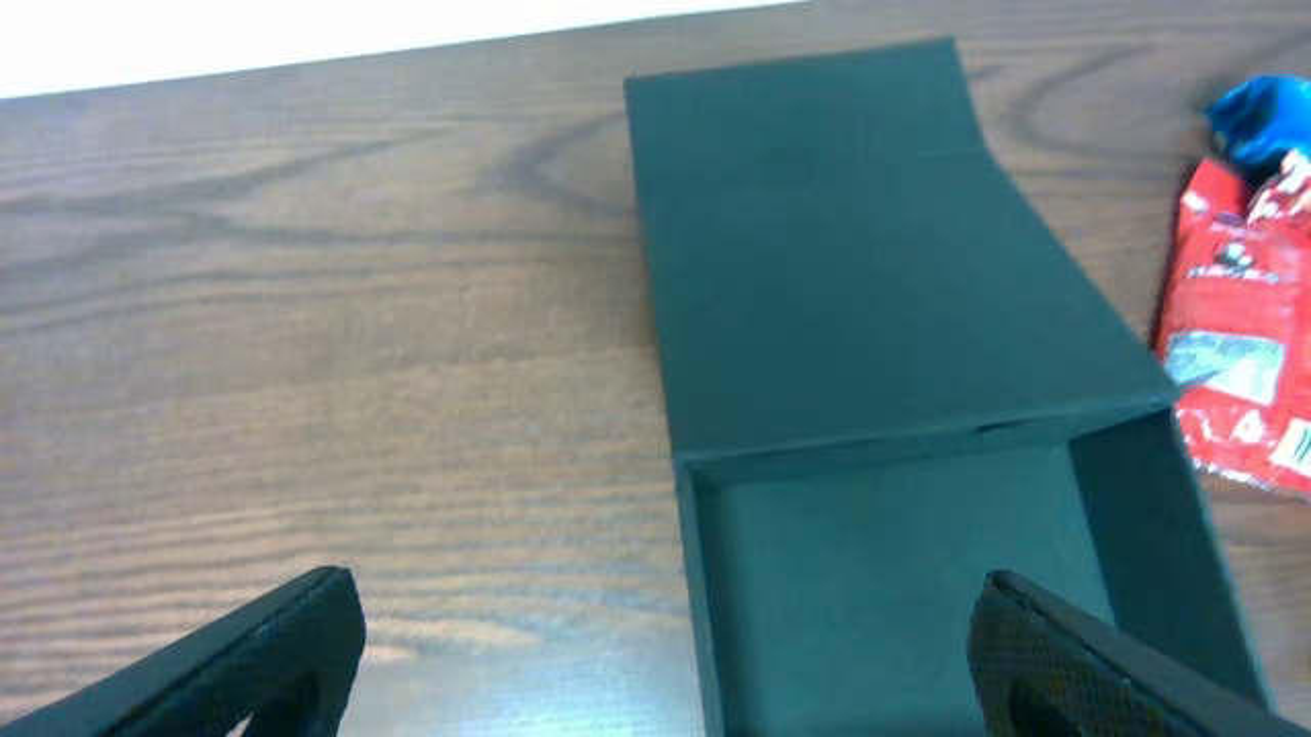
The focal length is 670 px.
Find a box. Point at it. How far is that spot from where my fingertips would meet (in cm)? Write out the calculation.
Where the fingertips would meet: at (654, 604), depth ≈ 9.5 cm
Box: at (922, 396), depth ≈ 26.5 cm
Ahead = object depth − fingertip depth = 26.5 − 9.5 = 17.0 cm
Right of the fingertips ≈ 10.5 cm
Down from the fingertips ≈ -2.3 cm
Total distance = √(ahead² + right² + down²) = √(17.0² + 10.5² + (-2.3)²) = 20.1 cm
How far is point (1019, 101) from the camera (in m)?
0.387
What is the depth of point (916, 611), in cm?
31.5
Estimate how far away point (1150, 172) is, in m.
0.371
